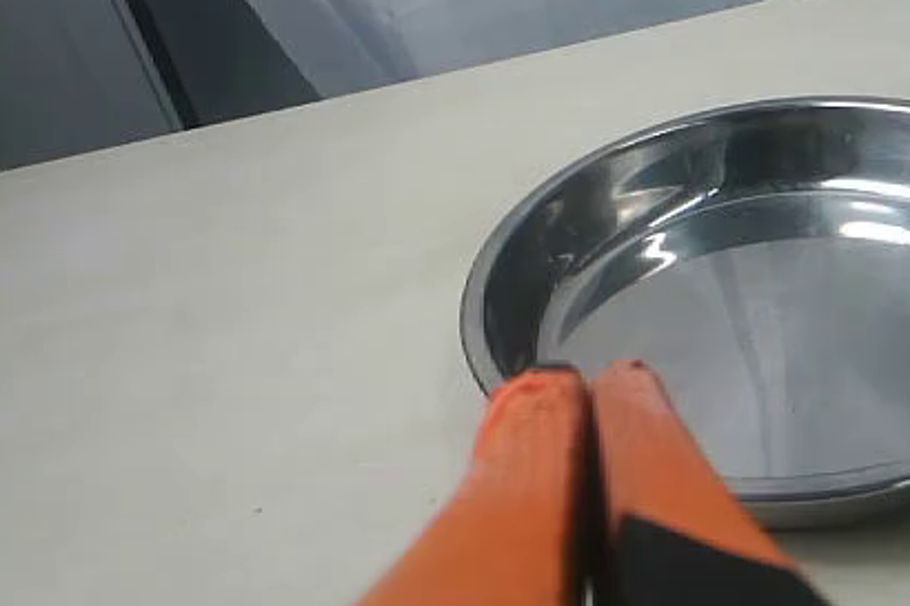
Estimate how far the bowl seen at (804, 300) sits to the left or right of the gripper tips. Answer in mm. Return JSON. Positive means right.
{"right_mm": 85}

